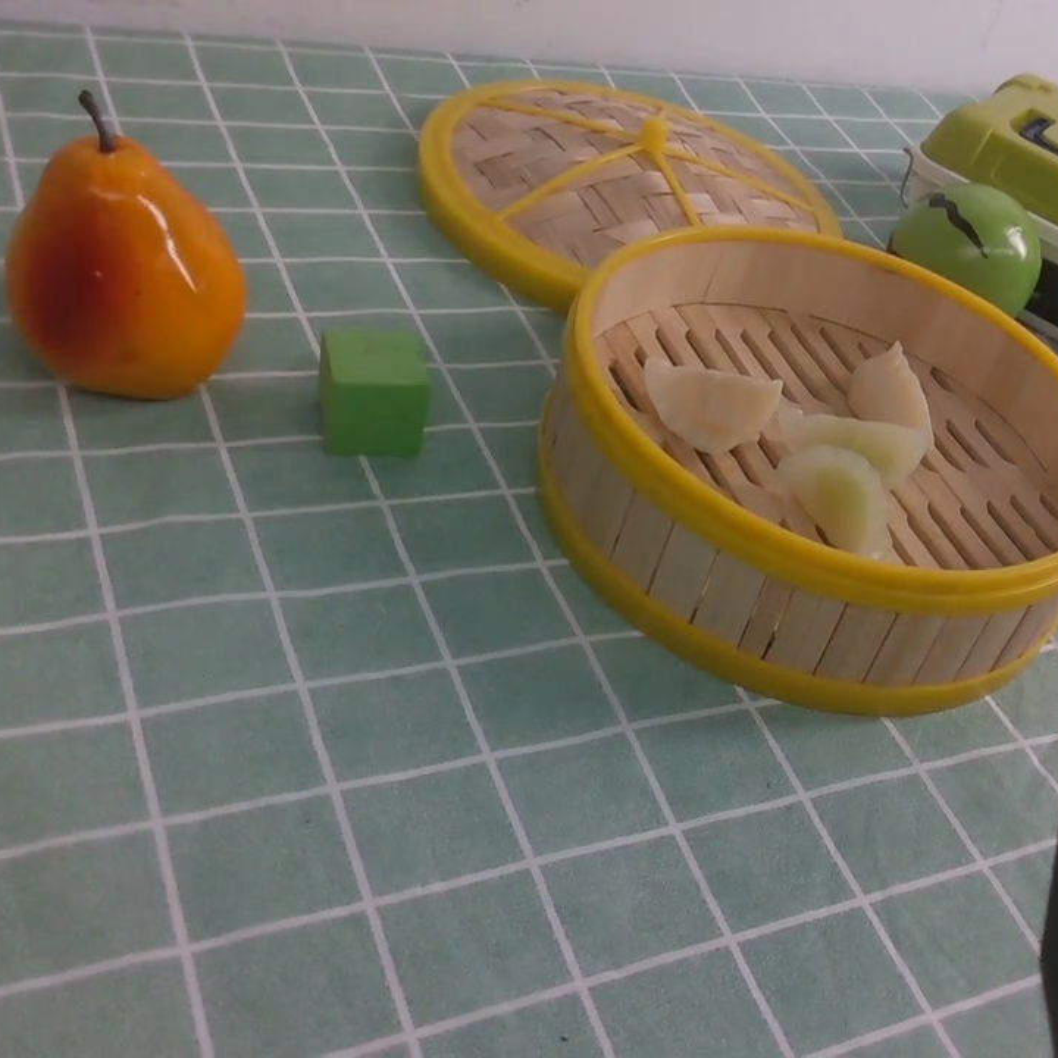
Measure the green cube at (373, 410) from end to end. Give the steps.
True size ≈ 4.8 cm
Opposite edges: (373, 331), (373, 454)
Size in the image = 454 - 331 = 123 px
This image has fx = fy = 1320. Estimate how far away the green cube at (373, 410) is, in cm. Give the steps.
Depth = focal length * true size / size in the image = 1320 * 4.8 / 123 = 51.5 cm
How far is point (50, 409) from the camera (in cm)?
49.0
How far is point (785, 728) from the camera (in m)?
0.474
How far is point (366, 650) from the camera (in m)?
0.448
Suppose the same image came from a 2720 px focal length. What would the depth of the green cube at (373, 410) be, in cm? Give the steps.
Depth = focal length * true size / size in the image = 2720 * 4.8 / 123 = 106.1 cm
